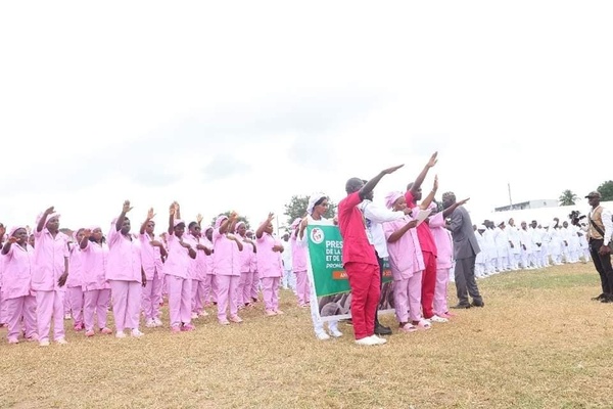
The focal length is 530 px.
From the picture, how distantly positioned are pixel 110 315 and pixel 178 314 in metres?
4.51

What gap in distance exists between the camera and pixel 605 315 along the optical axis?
747cm

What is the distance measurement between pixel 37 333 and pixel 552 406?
8.34 metres

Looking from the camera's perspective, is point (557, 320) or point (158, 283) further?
point (158, 283)

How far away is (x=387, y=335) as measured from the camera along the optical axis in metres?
6.98

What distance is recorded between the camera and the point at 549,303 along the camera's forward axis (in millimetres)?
9172

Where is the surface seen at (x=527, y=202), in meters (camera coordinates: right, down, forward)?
(27.45, -0.19, 65.44)

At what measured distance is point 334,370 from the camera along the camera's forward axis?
16.5ft

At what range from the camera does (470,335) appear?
644 centimetres

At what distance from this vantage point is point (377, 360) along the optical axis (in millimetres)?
5391

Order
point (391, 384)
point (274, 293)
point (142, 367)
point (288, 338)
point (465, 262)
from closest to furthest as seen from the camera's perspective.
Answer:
point (391, 384) < point (142, 367) < point (288, 338) < point (465, 262) < point (274, 293)

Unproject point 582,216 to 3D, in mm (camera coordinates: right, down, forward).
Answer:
(6204, 264, 11836)

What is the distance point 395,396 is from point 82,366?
3.86 m

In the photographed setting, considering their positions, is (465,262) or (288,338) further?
(465,262)

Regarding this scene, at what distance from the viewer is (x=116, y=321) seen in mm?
8414

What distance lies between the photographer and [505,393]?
414cm

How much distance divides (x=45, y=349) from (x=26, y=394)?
8.67 feet

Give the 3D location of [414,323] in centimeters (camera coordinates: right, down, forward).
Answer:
(153, 169, 750)

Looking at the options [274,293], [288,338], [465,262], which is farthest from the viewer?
[274,293]

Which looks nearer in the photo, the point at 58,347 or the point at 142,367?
the point at 142,367

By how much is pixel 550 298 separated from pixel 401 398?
7049 mm

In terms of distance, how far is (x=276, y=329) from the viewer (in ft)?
27.1

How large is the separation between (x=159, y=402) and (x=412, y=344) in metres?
3.02
